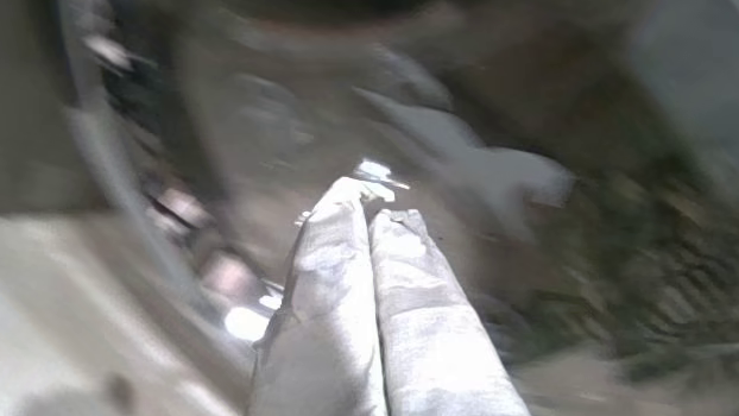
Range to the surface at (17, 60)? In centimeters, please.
61.5 centimeters.
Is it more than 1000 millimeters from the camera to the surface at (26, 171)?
Nope.
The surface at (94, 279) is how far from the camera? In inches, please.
35.8 inches.
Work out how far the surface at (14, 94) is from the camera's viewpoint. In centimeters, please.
66.0 centimeters.
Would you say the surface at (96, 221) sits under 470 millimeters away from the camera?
Nope.
